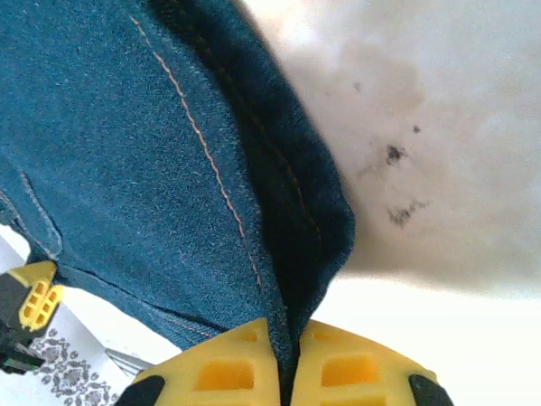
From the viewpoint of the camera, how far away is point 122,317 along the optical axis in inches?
14.54

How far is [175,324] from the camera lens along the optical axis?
0.20 m

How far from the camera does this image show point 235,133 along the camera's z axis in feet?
0.28

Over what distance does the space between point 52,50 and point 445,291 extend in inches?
5.19

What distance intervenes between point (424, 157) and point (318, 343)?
0.145 feet

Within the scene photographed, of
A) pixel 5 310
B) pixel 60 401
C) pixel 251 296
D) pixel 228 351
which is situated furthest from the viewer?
pixel 60 401

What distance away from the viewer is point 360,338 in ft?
0.26

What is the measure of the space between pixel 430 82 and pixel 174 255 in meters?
0.12

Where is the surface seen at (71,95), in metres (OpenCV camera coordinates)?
(-0.067, -0.036, 0.119)

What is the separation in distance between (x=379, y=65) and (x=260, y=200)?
4.4 cm

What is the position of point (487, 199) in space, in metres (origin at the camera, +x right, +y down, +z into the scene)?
(0.041, -0.001, 0.066)

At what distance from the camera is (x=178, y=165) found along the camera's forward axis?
0.11m

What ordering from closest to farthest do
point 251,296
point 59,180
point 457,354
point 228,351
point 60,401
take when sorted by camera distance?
point 228,351 → point 457,354 → point 251,296 → point 59,180 → point 60,401

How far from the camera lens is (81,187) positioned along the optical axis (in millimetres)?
154

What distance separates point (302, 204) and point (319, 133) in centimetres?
2.0

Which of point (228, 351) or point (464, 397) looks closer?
point (228, 351)

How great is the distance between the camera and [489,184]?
64 mm

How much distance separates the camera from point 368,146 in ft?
0.24

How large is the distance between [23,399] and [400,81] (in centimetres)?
81.6

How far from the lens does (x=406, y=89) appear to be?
6.3cm

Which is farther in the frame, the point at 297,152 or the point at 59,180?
the point at 59,180

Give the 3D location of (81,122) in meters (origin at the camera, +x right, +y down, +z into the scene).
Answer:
(-0.067, -0.029, 0.126)

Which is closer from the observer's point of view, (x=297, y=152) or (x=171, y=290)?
(x=297, y=152)
